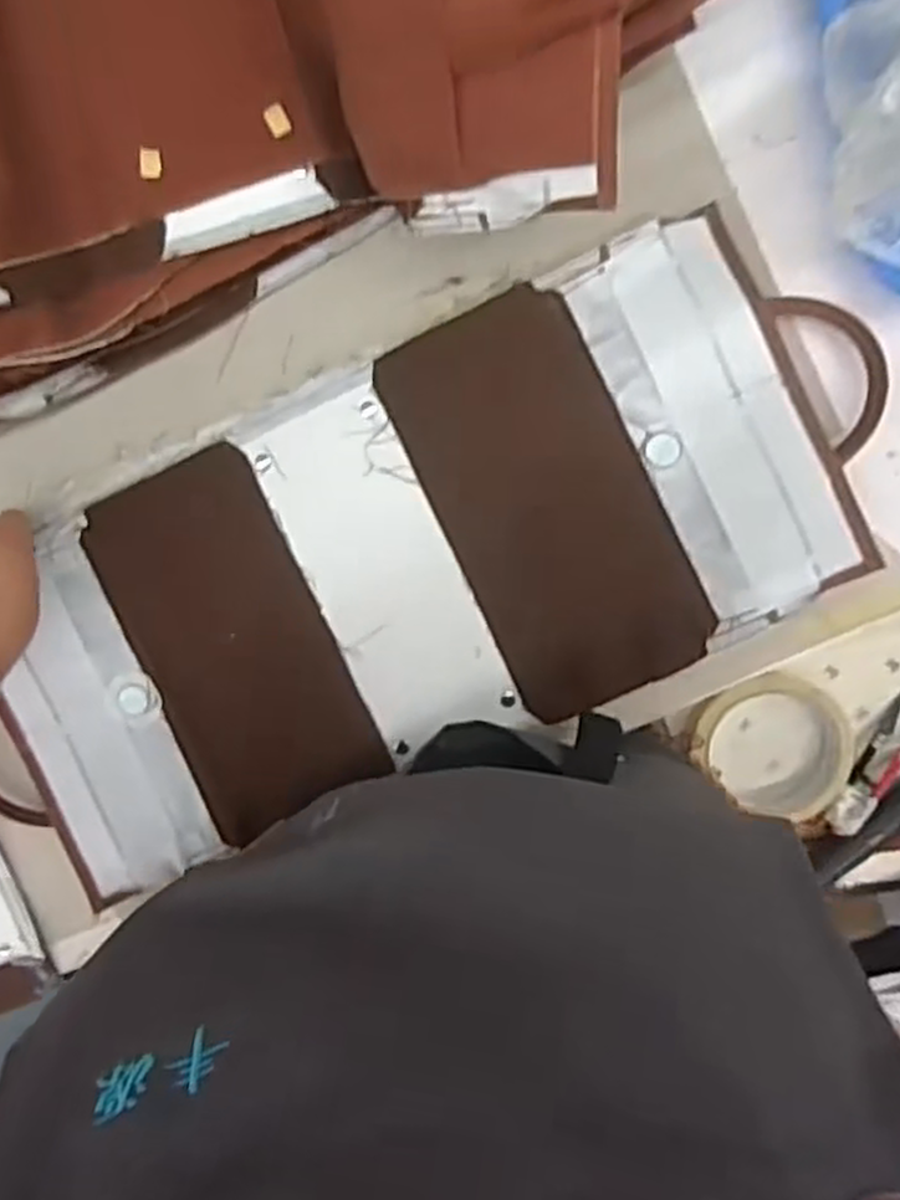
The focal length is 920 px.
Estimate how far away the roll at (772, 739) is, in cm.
57.6
